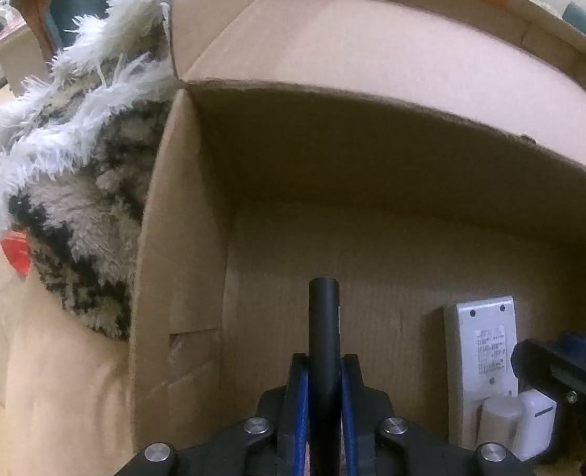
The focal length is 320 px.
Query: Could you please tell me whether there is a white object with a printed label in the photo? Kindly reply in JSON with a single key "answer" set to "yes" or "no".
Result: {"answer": "yes"}
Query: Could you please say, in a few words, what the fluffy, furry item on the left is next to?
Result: The open box
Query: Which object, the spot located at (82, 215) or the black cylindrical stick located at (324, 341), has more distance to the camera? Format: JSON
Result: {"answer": "spot located at (82, 215)"}
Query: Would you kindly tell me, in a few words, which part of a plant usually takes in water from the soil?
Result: The roots
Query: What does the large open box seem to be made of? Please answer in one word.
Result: Cardboard
